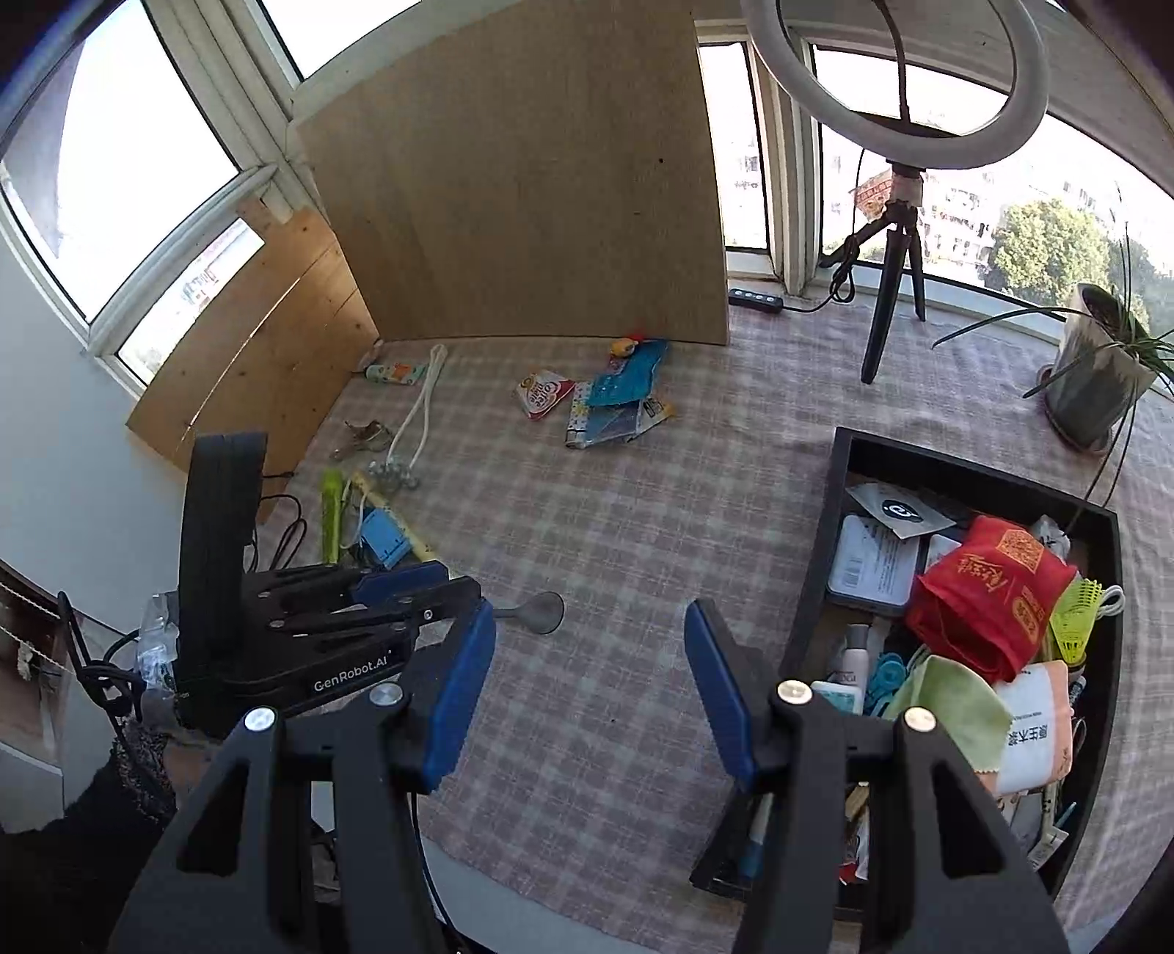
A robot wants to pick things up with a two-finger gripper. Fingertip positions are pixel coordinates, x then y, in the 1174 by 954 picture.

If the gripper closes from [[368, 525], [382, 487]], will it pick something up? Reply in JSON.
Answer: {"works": false, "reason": "finger_hits_object"}

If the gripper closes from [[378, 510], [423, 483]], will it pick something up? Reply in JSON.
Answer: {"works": false, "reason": "misses"}

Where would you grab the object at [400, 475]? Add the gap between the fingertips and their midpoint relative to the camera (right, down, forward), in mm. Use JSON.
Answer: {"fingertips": [[376, 490], [420, 464]], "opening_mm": 63, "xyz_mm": [-214, -12, 473]}

